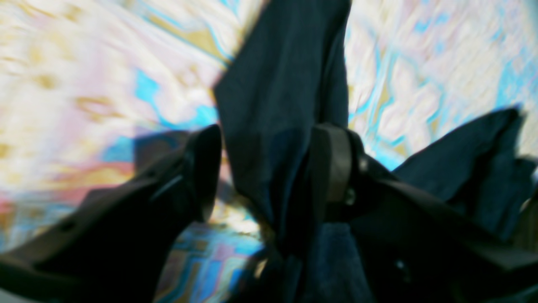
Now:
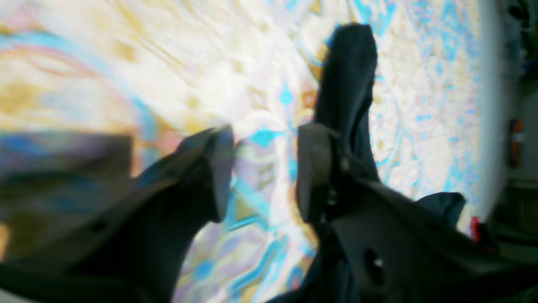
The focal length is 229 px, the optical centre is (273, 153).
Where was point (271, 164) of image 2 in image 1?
hidden
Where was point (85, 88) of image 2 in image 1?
out of view
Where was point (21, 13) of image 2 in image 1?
out of view
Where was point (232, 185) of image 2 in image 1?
hidden
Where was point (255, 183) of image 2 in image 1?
hidden
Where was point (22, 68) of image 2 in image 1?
out of view
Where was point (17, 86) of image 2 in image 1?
out of view
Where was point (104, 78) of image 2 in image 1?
out of view
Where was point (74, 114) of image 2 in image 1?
out of view
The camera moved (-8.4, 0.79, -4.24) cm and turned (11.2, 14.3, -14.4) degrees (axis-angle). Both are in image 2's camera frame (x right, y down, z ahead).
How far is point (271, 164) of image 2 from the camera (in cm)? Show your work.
In image 1: hidden, so can't triangulate
Estimated depth ≈ 14.4 cm
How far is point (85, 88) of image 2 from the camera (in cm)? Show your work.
In image 1: out of view, so can't triangulate
Estimated depth ≈ 8.5 cm
